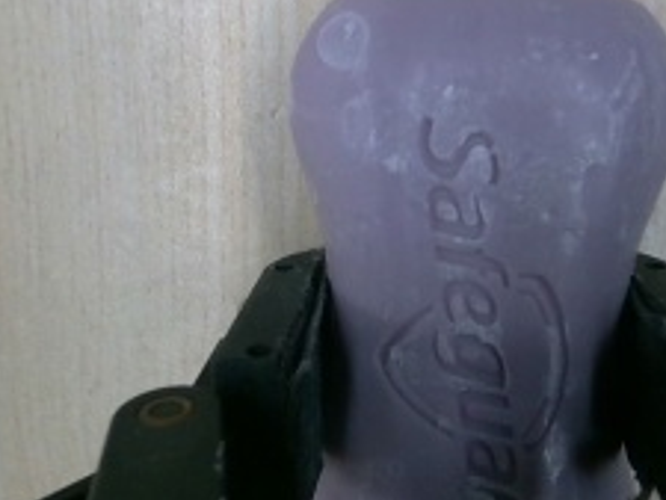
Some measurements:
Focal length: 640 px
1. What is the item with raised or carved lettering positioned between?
Between the dark gripper jaws.
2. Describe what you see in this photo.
A purple bar of soap with a narrowed middle sits between the two dark jaws of a gripper. It has the brand name Safeguard, partly cut off, and a shield-like outline pressed into its surface. Behind it is a pale surface with a wood-like grain.
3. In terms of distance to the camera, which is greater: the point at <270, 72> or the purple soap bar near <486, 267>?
The point at <270, 72>
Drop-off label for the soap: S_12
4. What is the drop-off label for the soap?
The drop-off label for the soap is S_12.
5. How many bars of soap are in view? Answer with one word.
One
